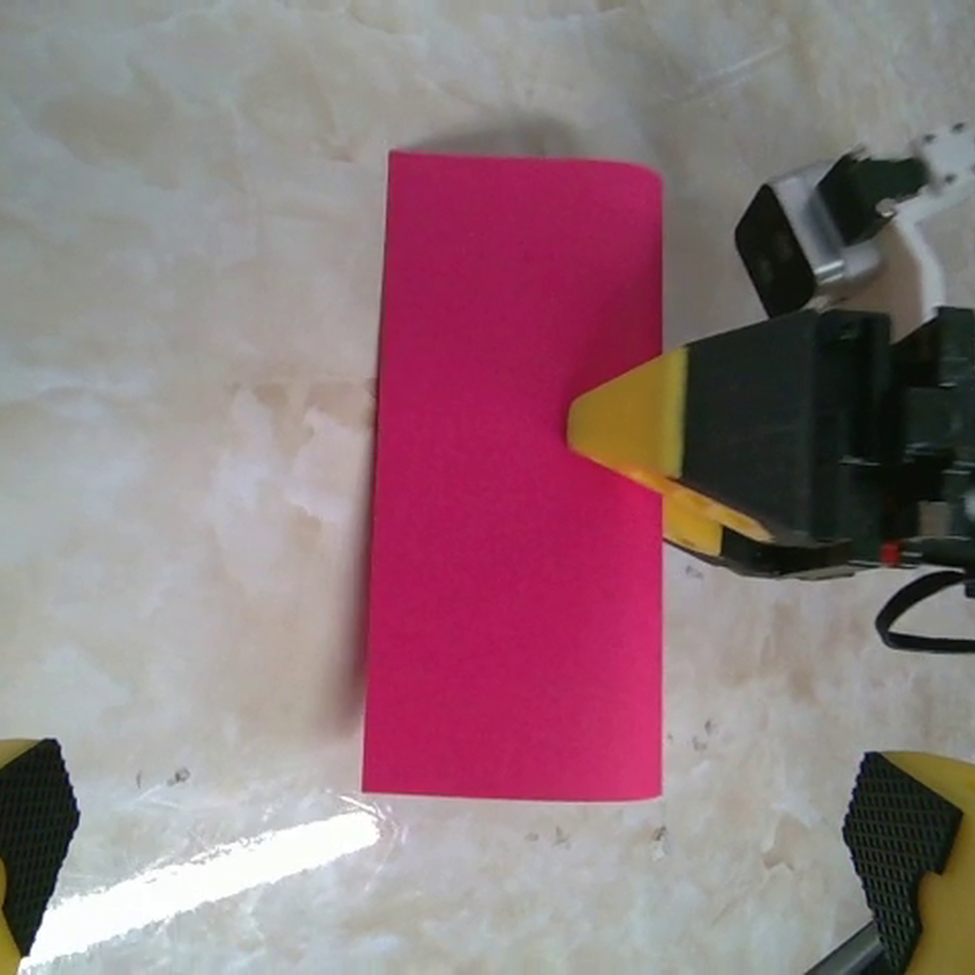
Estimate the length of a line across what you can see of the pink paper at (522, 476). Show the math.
Actual size ≈ 19.4 cm
Endpoints: (512, 796), (533, 159)
Apparent size = √((533 - 512)² + (796 - 159)²) = 637 px
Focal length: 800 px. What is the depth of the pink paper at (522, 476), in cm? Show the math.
Distance from the camera = focal length × actual size / apparent size = 800 × 19.4 / 637 = 24.4 cm
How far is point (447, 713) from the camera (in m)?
0.23
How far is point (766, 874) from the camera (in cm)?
38.9
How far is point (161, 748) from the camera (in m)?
0.20
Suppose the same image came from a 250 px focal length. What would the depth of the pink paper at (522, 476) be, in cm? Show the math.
Distance from the camera = focal length × actual size / apparent size = 250 × 19.4 / 637 = 7.6 cm
